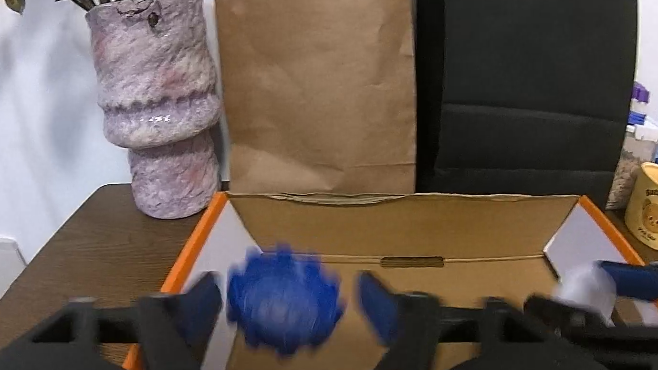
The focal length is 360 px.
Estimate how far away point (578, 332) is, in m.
0.097
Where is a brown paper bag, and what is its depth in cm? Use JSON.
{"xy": [315, 36], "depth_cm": 32.9}
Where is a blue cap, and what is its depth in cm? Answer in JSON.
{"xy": [284, 305], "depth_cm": 13.5}
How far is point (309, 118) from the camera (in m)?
0.361
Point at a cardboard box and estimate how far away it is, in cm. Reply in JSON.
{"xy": [464, 249], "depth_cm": 29.2}
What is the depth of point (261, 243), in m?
0.314
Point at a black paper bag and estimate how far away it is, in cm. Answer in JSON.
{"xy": [527, 15], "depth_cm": 24.5}
